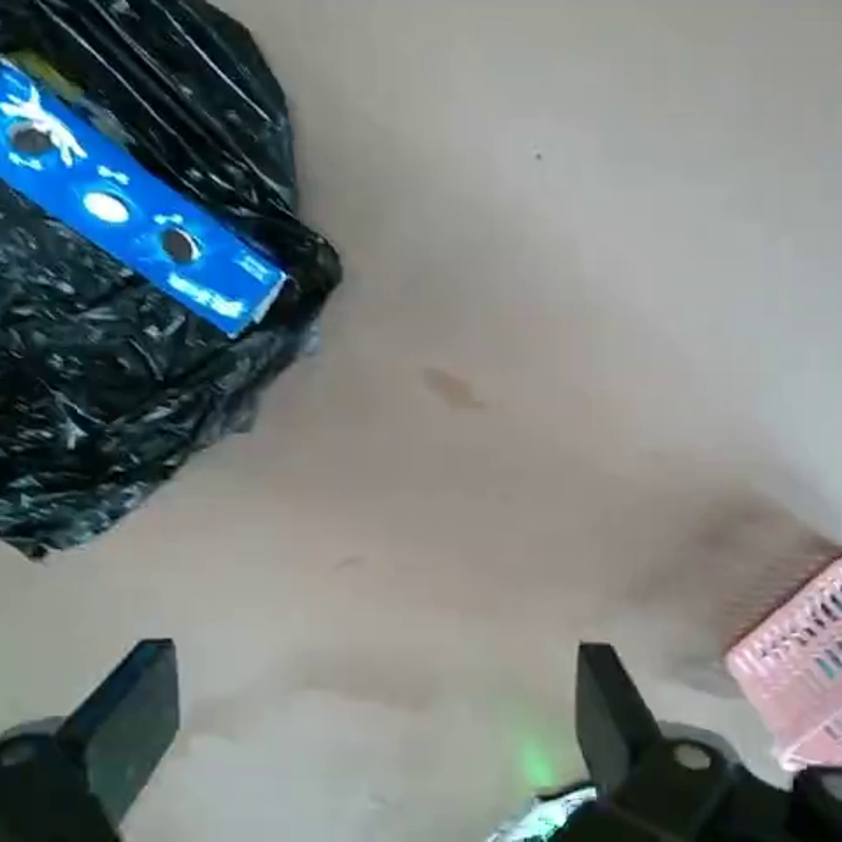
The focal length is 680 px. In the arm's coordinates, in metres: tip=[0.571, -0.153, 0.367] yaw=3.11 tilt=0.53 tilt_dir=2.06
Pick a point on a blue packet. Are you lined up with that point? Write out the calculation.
Blue packet: at (11, 123)
Where the gripper would land: (262, 236)
Error right in the picture ≈ -0.115 m
Error up in the picture ≈ 0.072 m
Picture right, in the arm's axes = (cos(yaw), sin(yaw)) = (cos(3.11), sin(3.11)) = (-1.000, 0.032)
Picture up, in the arm's axes = (-sin(yaw), cos(yaw)) = (-0.032, -1.000)
Move = error right * picture right + error up * picture up = -0.115 * (-1.000, 0.032) + 0.072 * (-0.032, -1.000) = (0.113, -0.076) m
Target = tip + move = (0.571, -0.153) + (0.113, -0.076) = (0.684, -0.229) m
Distance to move = sqrt(0.113^2 + (-0.076)^2) = 0.136 m
Lined up (within 0.02 m)? 0.136 >= 0.02, so no
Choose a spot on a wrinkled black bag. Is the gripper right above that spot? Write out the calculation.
Wrinkled black bag: at (34, 386)
Where the gripper would land: (262, 236)
Error right in the picture ≈ -0.166 m
Error up in the picture ≈ -0.102 m
Picture right, in the arm's axes = (cos(yaw), sin(yaw)) = (cos(3.11), sin(3.11)) = (-1.000, 0.032)
Picture up, in the arm's axes = (-sin(yaw), cos(yaw)) = (-0.032, -1.000)
Move = error right * picture right + error up * picture up = -0.166 * (-1.000, 0.032) + (-0.102) * (-0.032, -1.000) = (0.169, 0.097) m
Target = tip + move = (0.571, -0.153) + (0.169, 0.097) = (0.740, -0.056) m
Distance to move = sqrt(0.169^2 + 0.097^2) = 0.195 m
Lined up (within 0.02 m)? 0.195 >= 0.02, so no
